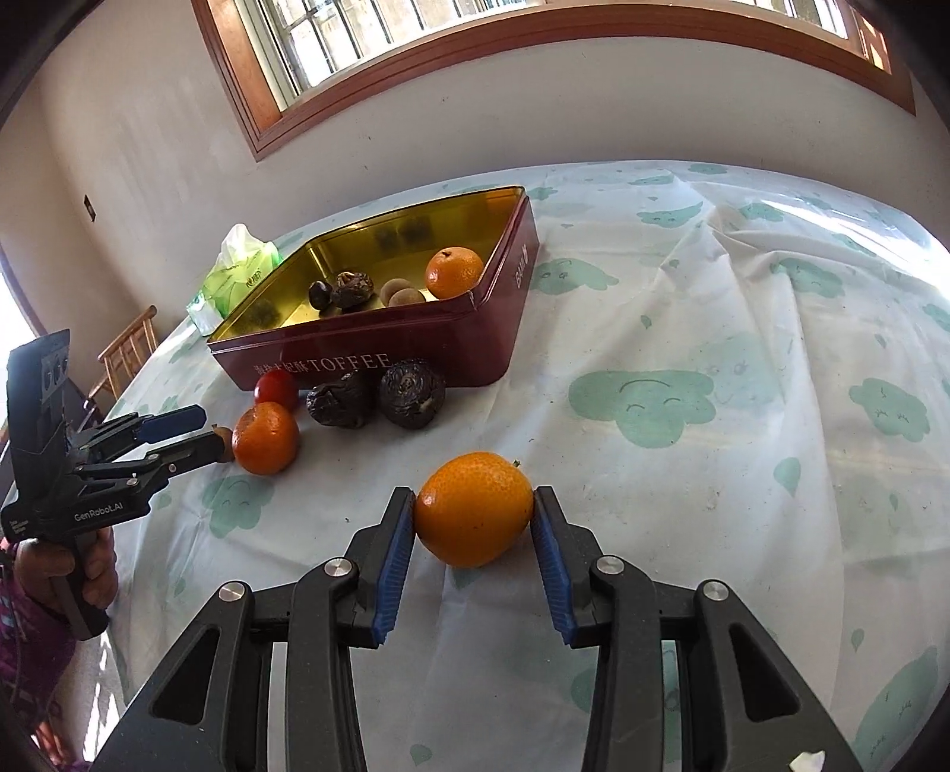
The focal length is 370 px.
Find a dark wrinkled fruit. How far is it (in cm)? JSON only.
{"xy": [410, 387], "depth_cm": 16.5}
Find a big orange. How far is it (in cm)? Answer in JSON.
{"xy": [453, 269], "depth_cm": 22.3}
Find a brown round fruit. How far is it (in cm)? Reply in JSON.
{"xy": [410, 293], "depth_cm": 22.9}
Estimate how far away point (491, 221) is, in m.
0.284
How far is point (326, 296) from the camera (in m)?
0.299
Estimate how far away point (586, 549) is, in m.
0.082
